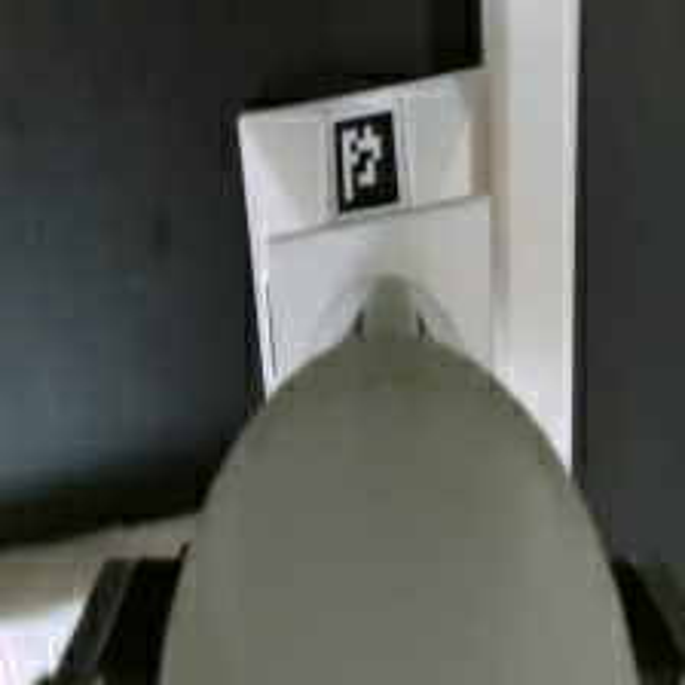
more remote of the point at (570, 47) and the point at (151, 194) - The point at (151, 194)
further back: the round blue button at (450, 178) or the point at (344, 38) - Round blue button not visible
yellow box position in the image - Not in the image
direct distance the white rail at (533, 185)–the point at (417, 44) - 5 centimetres
